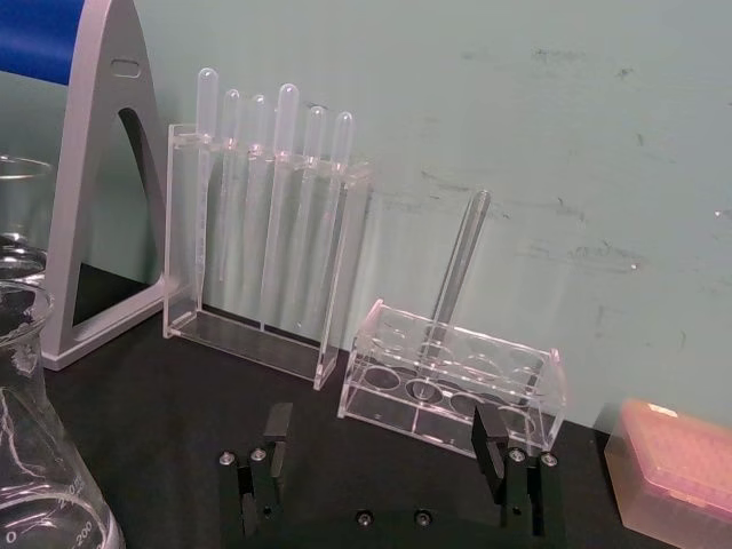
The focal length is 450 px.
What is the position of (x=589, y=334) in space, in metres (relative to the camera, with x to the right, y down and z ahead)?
(0.188, 0.050, 0.372)

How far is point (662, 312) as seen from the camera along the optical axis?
351mm

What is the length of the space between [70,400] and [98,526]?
0.469ft

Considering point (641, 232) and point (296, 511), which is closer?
point (296, 511)

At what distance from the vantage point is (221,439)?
1.005 feet

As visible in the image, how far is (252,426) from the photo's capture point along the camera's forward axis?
32.3cm

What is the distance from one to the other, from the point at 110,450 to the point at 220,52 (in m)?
0.321

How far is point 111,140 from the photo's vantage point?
17.11 inches

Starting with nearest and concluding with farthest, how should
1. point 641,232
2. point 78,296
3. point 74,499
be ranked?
point 74,499
point 641,232
point 78,296

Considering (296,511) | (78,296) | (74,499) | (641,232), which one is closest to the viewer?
(74,499)

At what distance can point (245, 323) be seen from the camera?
1.468ft

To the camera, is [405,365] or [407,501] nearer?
[407,501]

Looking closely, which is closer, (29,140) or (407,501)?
(407,501)

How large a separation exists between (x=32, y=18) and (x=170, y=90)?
4.33 inches

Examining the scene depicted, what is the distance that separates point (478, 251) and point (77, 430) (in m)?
0.318

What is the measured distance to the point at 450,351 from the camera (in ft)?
1.309

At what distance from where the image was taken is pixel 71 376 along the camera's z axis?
1.095ft

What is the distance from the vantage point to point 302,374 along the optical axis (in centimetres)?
38.8

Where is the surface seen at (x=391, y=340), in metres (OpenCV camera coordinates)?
(0.026, 0.059, 0.410)

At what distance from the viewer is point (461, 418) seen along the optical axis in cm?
35.8

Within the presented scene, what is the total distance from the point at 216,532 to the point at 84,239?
8.99 inches

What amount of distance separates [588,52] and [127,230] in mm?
452

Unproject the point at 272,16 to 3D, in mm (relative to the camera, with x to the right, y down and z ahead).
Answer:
(-73, -209, 362)
